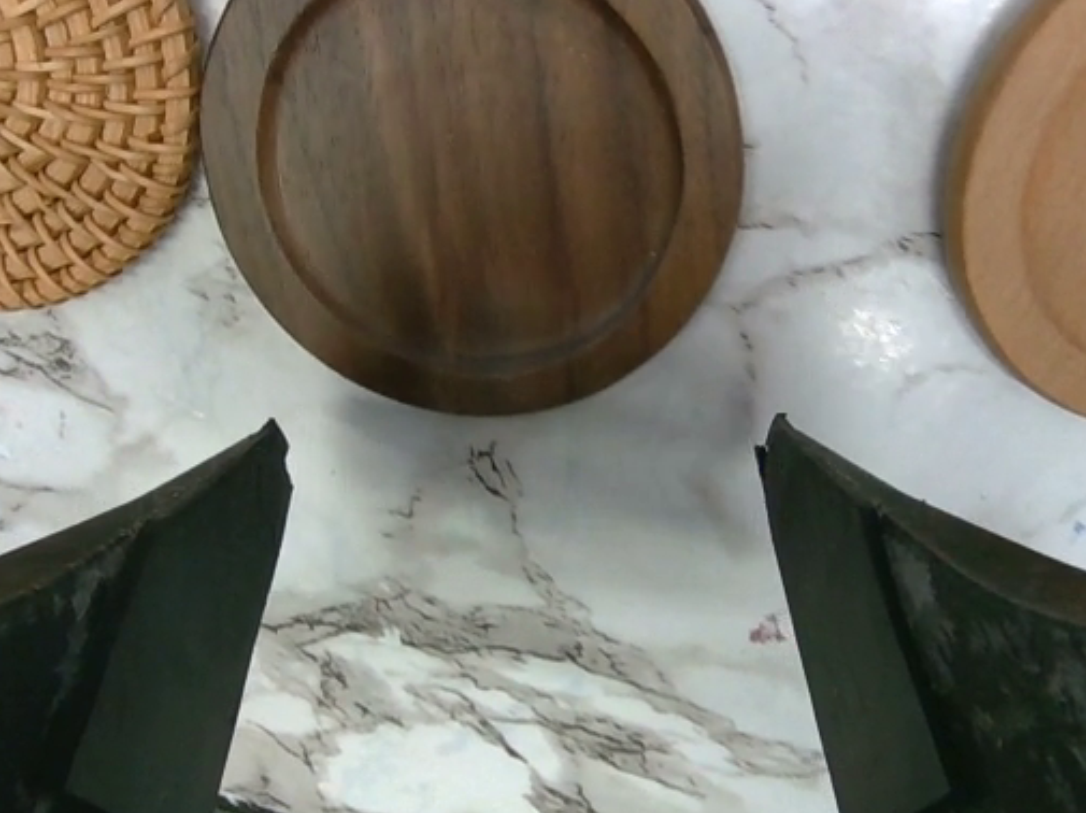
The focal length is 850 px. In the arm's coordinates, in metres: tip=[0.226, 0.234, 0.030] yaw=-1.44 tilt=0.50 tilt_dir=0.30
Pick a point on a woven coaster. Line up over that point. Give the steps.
Woven coaster: pixel (33, 54)
Where the gripper would land: (533, 414)
Gap right in the image ≈ -0.080 m
Gap up in the image ≈ 0.067 m
Image right, in the arm's axes = (cos(yaw), sin(yaw)) = (cos(-1.44), sin(-1.44)) = (0.130, -0.991)
Image up, in the arm's axes = (-sin(yaw), cos(yaw)) = (0.991, 0.130)
Move = gap right * image right + gap up * image up = -0.080 * (0.130, -0.991) + 0.067 * (0.991, 0.130) = (0.056, 0.088) m
New position = tip + move = (0.226, 0.234) + (0.056, 0.088) = (0.282, 0.322) m
Distance to move = sqrt(0.056^2 + 0.088^2) = 0.104 m
Lined up before the move (within 0.02 m)? 0.104 >= 0.02, so no
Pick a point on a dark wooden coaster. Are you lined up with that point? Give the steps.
Dark wooden coaster: pixel (474, 143)
Where the gripper would land: (533, 414)
Gap right in the image ≈ -0.008 m
Gap up in the image ≈ 0.053 m
Image right, in the arm's axes = (cos(yaw), sin(yaw)) = (cos(-1.44), sin(-1.44)) = (0.130, -0.991)
Image up, in the arm's axes = (-sin(yaw), cos(yaw)) = (0.991, 0.130)
Move = gap right * image right + gap up * image up = -0.008 * (0.130, -0.991) + 0.053 * (0.991, 0.130) = (0.051, 0.015) m
New position = tip + move = (0.226, 0.234) + (0.051, 0.015) = (0.277, 0.249) m
Distance to move = sqrt(0.051^2 + 0.015^2) = 0.053 m
Lined up (within 0.02 m)? 0.053 >= 0.02, so no
